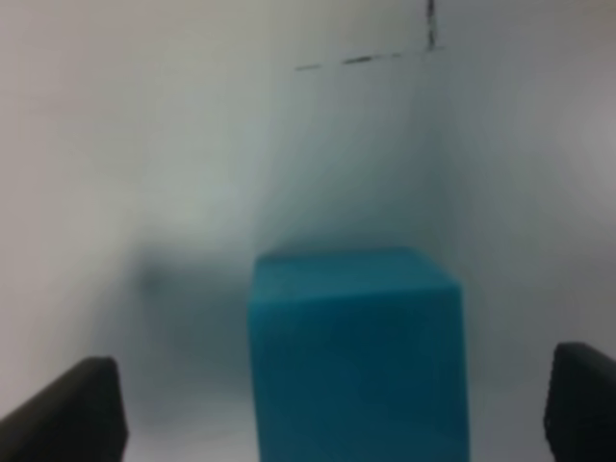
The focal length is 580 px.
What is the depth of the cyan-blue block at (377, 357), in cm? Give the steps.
Physical size ≈ 3.8 cm
Opposite edges: (252, 364), (464, 353)
Size in pixels = √((464 - 252)² + (364 - 353)²) = 212 px
Distance = focal length × physical size / size in pixels = 580 × 3.8 / 212 = 10.4 cm
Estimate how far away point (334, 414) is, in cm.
10.5
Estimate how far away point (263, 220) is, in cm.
12.8
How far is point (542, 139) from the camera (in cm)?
12.8
